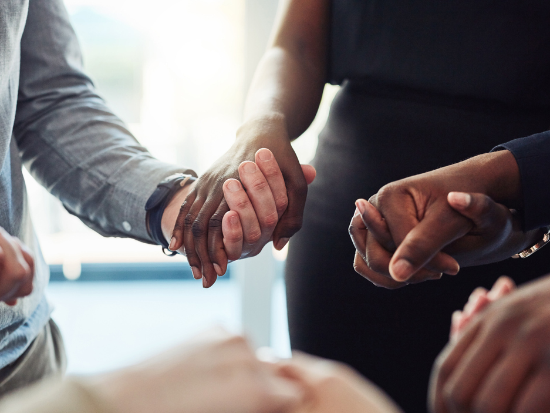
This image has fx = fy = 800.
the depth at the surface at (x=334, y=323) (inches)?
31.5 inches

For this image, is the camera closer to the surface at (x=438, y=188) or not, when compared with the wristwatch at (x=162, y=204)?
yes

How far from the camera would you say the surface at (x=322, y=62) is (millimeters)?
820 millimeters

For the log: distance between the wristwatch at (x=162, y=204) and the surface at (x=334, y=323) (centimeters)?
21.3 centimeters

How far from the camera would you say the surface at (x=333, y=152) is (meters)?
0.795 meters

